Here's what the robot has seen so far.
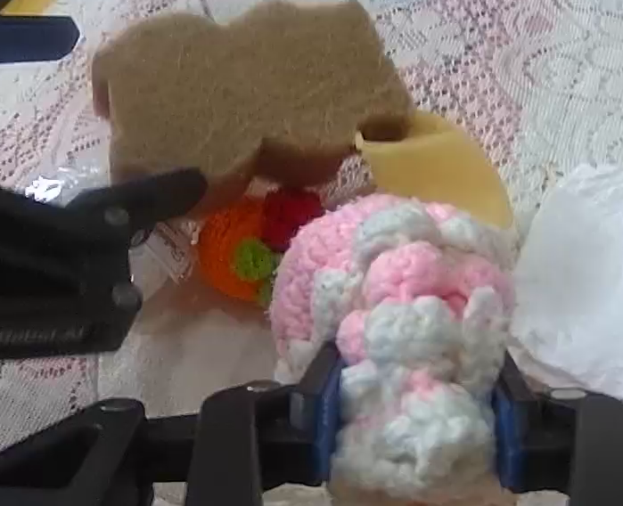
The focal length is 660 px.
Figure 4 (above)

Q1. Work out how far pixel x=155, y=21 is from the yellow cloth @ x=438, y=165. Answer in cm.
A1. 12.4 cm

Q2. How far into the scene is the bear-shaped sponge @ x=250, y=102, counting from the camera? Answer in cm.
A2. 23.8 cm

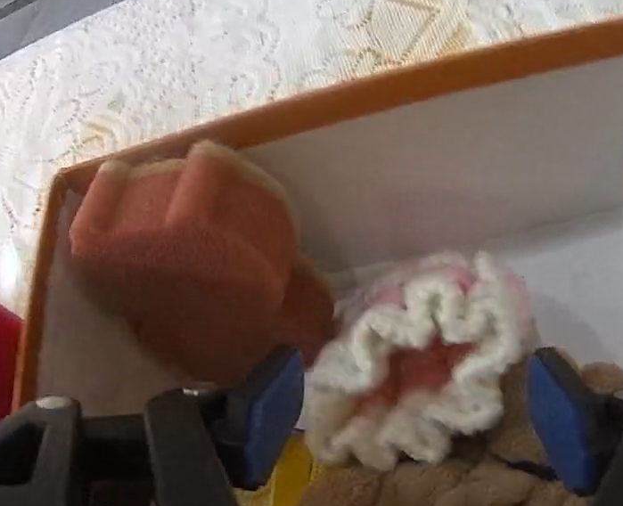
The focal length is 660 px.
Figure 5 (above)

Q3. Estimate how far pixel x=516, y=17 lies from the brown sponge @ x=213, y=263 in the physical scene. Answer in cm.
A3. 24.6 cm

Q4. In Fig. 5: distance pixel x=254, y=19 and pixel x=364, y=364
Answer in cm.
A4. 29.3 cm

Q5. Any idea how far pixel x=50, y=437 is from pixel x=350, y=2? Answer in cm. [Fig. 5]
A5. 36.9 cm

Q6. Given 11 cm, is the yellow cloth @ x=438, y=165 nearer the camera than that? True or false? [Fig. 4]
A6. False

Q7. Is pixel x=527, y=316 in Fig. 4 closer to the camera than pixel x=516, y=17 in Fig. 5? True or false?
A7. True

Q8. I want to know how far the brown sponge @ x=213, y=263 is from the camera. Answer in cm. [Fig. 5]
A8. 21.0 cm

